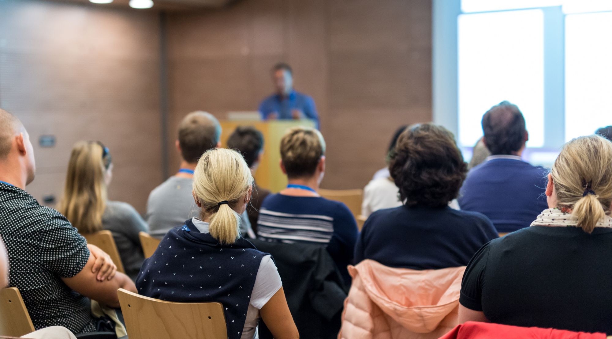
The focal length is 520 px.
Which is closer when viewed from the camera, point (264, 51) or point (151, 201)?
point (151, 201)

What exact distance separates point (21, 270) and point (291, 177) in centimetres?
121

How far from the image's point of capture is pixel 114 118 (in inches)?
262

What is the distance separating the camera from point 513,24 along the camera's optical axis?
5418 mm

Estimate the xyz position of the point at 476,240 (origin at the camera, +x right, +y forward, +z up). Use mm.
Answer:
(619, 1885, -256)

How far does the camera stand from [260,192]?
299 centimetres

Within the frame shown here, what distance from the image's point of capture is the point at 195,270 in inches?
62.1

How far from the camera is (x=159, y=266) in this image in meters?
1.63

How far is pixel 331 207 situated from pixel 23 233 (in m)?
1.20

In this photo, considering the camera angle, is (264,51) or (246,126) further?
(264,51)

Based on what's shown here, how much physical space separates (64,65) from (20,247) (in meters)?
4.92

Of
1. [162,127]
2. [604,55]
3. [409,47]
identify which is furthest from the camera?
[162,127]

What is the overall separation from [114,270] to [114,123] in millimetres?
5158

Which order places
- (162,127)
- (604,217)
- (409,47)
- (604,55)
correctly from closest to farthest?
(604,217), (604,55), (409,47), (162,127)

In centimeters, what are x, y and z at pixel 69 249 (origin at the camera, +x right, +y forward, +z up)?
(-81, 179, -27)

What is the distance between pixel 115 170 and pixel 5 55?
6.13 feet

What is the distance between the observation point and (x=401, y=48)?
5.95 meters

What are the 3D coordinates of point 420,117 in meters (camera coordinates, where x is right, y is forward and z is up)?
(1.31, 5.95, 0.59)

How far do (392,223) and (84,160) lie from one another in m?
1.67

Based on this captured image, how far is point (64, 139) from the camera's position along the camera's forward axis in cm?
610

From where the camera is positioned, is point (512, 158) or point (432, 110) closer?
point (512, 158)

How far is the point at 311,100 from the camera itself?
6.04 m

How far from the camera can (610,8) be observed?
16.2ft
